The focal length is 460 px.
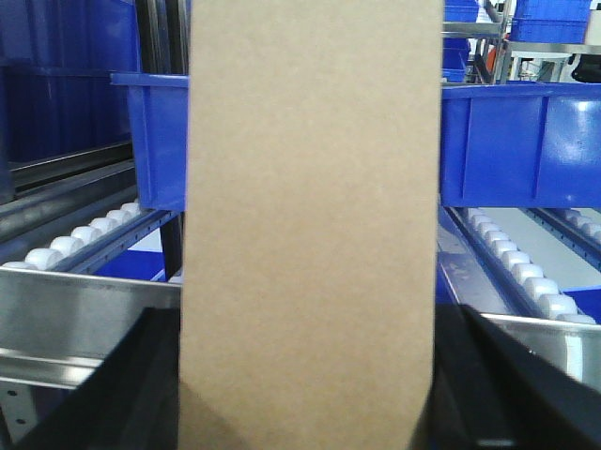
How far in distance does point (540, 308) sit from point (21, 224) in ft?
1.825

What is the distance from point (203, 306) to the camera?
0.090 meters

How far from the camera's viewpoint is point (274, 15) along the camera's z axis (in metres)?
0.088

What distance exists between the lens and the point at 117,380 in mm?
81

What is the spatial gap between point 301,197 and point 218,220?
1.7cm

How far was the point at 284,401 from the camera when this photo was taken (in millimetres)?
89

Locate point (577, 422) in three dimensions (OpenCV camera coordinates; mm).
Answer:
(37, 29, 63)

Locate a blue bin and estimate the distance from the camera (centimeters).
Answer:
[155,142], 59.7 centimeters

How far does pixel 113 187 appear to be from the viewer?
0.737m

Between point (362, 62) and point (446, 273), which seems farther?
point (446, 273)

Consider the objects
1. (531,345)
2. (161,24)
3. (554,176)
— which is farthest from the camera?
(161,24)

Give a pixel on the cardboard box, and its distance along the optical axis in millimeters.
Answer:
(315, 206), 88 millimeters

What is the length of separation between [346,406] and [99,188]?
69.3 centimetres

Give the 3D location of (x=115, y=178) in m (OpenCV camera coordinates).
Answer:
(-0.303, -0.051, 0.759)

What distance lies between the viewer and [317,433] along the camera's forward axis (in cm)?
9.0

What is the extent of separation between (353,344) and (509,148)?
0.640m

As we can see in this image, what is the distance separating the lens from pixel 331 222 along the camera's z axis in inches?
3.45

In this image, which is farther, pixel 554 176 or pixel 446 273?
pixel 554 176

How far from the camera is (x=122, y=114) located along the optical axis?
1.004 meters
